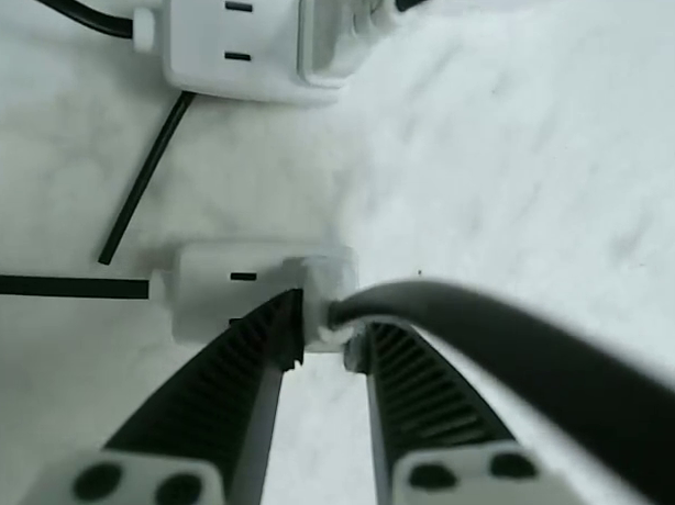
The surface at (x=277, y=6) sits 12.0 cm from the camera.
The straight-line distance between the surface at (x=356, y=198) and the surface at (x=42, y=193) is 8.9 cm.
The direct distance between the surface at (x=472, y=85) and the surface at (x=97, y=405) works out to 14.6 cm.
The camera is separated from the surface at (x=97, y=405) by 14.3 cm.
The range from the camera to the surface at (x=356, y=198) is 15.0 cm.
